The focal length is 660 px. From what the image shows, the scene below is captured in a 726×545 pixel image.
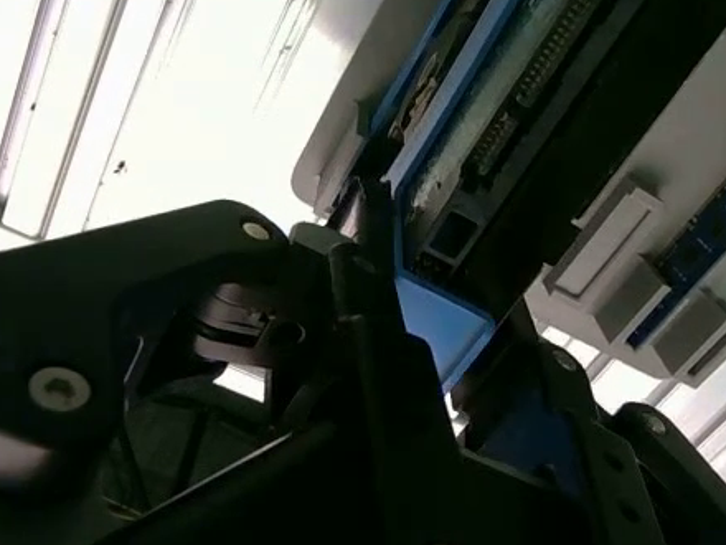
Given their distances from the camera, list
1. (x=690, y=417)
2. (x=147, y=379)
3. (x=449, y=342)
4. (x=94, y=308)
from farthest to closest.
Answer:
(x=690, y=417) > (x=449, y=342) > (x=147, y=379) > (x=94, y=308)

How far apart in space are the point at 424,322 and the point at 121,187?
0.202 m

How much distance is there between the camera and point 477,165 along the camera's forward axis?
11.2 centimetres

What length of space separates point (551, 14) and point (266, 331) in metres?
0.069

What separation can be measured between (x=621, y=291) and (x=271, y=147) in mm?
162

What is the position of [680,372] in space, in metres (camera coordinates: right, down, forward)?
(0.141, 0.044, 0.284)

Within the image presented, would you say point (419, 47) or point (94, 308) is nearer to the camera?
point (94, 308)

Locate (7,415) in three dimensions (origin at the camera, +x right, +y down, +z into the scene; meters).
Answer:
(-0.033, 0.013, 0.061)

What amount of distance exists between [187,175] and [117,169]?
0.029m

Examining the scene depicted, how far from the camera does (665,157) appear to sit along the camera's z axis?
26.0 centimetres

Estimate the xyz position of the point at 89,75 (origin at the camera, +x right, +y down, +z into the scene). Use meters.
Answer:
(-0.106, -0.076, 0.257)

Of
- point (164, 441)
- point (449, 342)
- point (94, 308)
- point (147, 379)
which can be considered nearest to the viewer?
point (94, 308)

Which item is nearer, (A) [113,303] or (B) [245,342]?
(A) [113,303]

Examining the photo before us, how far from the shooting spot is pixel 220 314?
0.351 feet

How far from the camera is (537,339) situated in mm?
125

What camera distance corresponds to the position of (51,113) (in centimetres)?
26.5

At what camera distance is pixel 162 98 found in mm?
261

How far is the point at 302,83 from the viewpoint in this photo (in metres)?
0.256

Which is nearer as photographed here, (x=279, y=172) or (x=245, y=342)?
(x=245, y=342)

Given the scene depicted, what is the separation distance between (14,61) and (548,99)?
8.98 inches

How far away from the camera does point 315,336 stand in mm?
111

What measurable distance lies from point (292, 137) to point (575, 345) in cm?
16.6

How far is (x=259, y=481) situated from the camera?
7.2 cm
